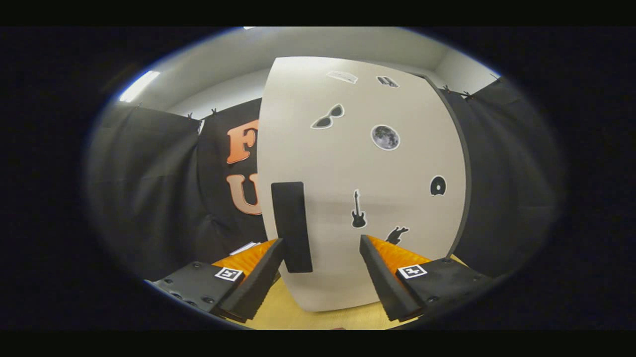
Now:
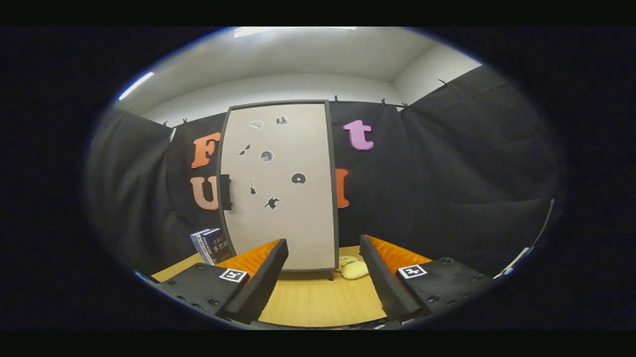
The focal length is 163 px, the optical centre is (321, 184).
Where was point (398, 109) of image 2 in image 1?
[463, 97]
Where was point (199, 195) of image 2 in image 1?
[239, 196]
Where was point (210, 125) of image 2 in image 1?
[246, 112]
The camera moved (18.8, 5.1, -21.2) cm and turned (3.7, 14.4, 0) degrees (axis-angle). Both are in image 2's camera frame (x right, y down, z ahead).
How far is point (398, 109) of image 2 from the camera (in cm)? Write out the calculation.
In image 1: (463, 97)
Lens distortion: too large to triangulate
Depth by eye ≈ 114.7 cm
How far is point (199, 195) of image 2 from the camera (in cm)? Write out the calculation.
In image 1: (239, 196)
Lens distortion: too large to triangulate
Depth by eye ≈ 97.6 cm
